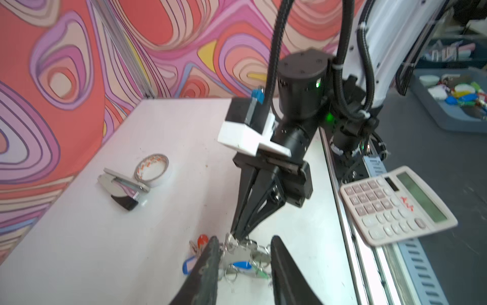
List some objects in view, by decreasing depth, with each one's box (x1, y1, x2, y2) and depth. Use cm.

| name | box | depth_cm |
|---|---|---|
| tape roll | [134, 154, 169, 188] | 47.4 |
| stapler | [98, 168, 150, 211] | 41.0 |
| white calculator | [340, 166, 458, 246] | 33.4 |

